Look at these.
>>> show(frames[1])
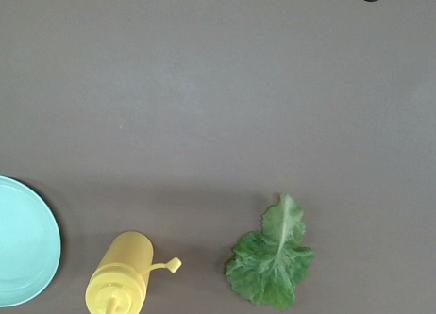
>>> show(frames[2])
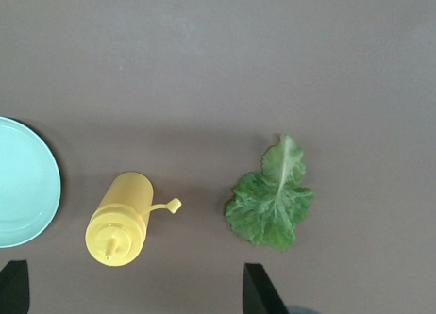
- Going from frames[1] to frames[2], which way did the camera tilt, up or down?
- down
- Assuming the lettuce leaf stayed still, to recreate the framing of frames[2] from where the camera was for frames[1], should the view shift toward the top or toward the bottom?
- toward the bottom
